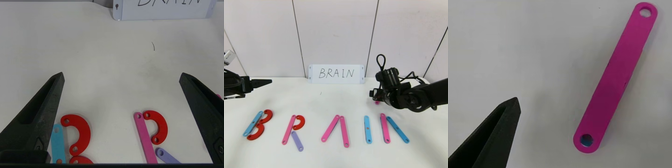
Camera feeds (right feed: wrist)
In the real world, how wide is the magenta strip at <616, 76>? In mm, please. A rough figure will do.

20

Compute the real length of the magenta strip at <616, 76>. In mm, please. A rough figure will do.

129

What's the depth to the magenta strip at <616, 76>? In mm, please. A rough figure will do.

180

